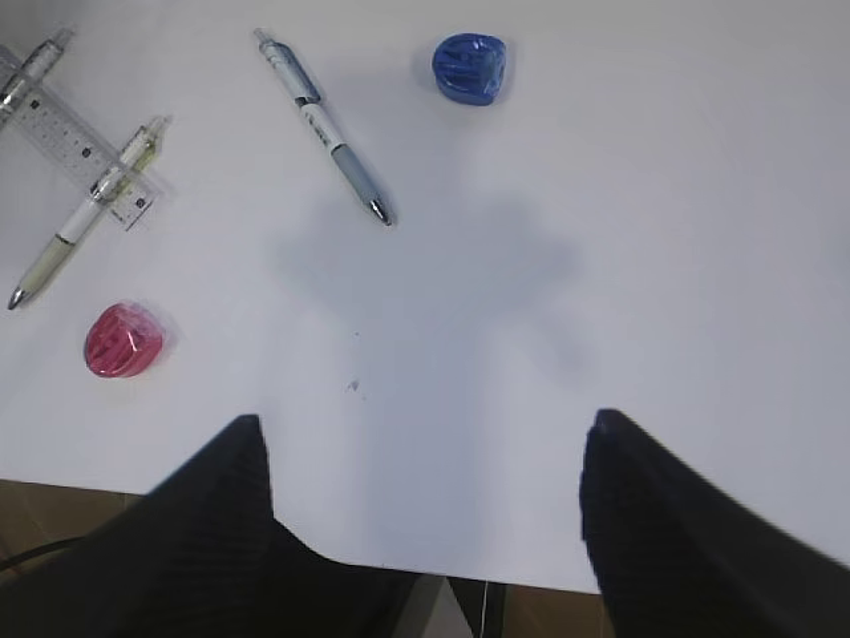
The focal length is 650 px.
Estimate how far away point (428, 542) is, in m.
0.359
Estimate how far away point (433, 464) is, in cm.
36.4
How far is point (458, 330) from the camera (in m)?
0.371
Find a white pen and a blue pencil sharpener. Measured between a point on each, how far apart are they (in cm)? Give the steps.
White pen: at (140, 149), depth ~ 40.4 cm
Blue pencil sharpener: at (468, 63), depth ~ 37.6 cm
Difference in the image plane ~ 20.5 cm
Depth difference = 40.4 - 37.6 = 2.8 cm
Distance = sqrt(difference in the image plane**2 + depth difference**2) = sqrt(20.5**2 + 2.8**2) = 20.7 cm
